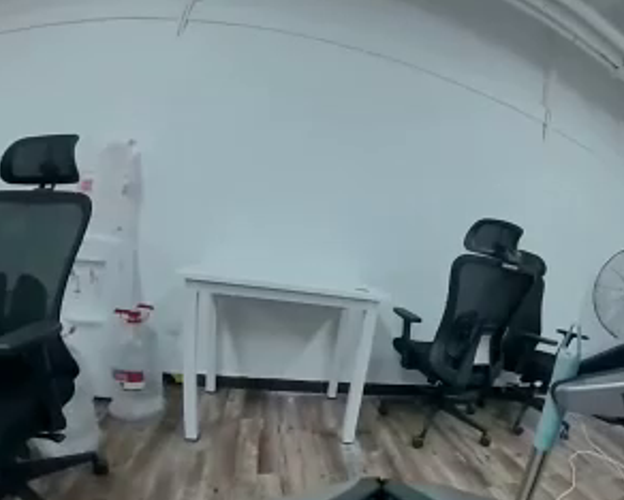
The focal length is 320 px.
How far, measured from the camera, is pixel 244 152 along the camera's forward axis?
1.764 metres

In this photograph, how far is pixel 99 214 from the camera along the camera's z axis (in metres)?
1.515

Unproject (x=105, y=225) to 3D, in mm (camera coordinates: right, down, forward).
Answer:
(-1014, -156, 1545)

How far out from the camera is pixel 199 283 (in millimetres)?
1246

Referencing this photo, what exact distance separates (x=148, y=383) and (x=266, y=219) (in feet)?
3.341

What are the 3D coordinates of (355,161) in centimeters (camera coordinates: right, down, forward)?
(23.2, -49.7, 181.7)

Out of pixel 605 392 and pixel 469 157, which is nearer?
pixel 605 392

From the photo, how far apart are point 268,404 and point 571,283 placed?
2.359 metres

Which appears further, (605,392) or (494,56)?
(494,56)

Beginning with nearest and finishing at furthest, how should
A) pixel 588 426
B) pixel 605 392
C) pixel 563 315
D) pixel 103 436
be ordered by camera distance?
pixel 605 392 < pixel 103 436 < pixel 588 426 < pixel 563 315

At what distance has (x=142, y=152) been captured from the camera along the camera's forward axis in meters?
1.707

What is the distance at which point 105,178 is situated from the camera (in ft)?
4.980

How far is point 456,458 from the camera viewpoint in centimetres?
122.8

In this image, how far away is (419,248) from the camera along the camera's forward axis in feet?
6.122

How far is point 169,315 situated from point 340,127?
1.385 m

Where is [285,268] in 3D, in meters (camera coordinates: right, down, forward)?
(-0.148, 0.097, 1.800)

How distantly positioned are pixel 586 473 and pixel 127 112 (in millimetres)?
3103

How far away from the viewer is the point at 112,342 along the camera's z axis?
1406 mm

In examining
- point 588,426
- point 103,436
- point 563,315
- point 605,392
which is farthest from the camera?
point 563,315

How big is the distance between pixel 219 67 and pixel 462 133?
143.6 cm

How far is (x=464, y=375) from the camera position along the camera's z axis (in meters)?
1.283

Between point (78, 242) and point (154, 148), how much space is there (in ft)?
3.056

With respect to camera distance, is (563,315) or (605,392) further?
(563,315)
